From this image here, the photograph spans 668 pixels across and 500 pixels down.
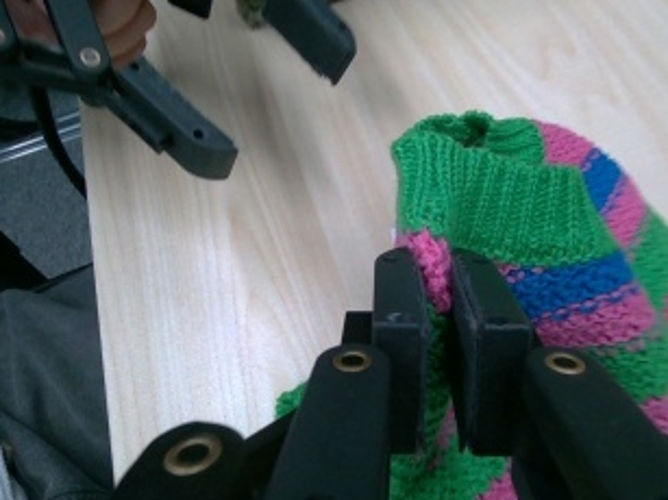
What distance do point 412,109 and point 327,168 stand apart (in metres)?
0.05

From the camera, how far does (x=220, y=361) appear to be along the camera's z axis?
0.652 ft

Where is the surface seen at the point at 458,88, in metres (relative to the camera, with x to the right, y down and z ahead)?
(0.063, -0.083, 0.235)

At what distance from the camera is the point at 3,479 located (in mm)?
271

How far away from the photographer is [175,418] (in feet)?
0.63

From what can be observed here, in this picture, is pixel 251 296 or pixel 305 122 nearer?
pixel 251 296

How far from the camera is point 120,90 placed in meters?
0.15

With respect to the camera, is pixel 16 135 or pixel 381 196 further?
pixel 16 135

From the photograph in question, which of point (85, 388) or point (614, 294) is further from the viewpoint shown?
point (85, 388)

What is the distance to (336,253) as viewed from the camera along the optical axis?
0.21m

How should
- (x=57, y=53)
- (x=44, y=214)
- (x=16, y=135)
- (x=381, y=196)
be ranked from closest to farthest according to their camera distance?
1. (x=57, y=53)
2. (x=381, y=196)
3. (x=44, y=214)
4. (x=16, y=135)

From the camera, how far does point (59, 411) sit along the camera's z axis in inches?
12.02

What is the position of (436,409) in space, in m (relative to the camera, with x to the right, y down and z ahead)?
(0.021, 0.032, 0.093)

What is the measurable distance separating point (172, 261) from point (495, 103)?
17.1 centimetres

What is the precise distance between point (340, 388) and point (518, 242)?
7.9 cm

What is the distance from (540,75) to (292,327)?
0.568ft

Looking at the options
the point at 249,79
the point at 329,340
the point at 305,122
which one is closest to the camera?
the point at 329,340

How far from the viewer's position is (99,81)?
15.1 centimetres

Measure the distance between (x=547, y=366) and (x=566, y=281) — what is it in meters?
0.05

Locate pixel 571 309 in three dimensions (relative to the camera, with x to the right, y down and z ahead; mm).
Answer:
(55, 14, 105)

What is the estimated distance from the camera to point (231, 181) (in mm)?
239

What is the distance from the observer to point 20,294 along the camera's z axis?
1.146 ft

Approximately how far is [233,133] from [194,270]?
7.7cm
